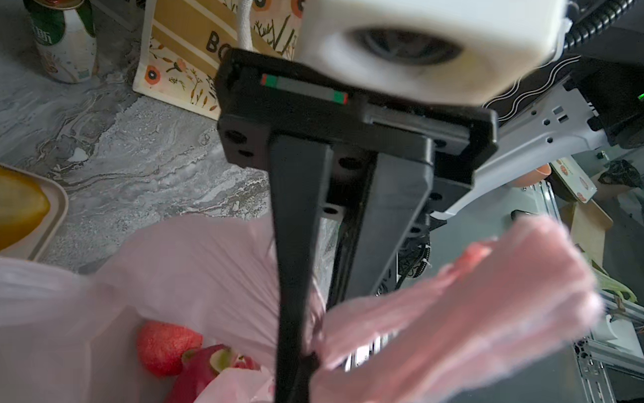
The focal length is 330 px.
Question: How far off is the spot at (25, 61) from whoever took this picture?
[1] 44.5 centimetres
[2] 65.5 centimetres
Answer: [1]

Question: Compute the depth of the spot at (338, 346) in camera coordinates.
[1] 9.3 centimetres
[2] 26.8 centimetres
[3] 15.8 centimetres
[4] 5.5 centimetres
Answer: [1]

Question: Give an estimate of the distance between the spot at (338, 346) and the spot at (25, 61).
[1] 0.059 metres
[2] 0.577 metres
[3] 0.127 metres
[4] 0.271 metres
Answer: [2]

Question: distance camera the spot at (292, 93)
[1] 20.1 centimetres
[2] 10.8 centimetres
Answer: [2]

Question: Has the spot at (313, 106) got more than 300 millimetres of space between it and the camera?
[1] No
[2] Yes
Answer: [1]

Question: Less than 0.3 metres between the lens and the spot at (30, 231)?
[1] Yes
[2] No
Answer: [2]

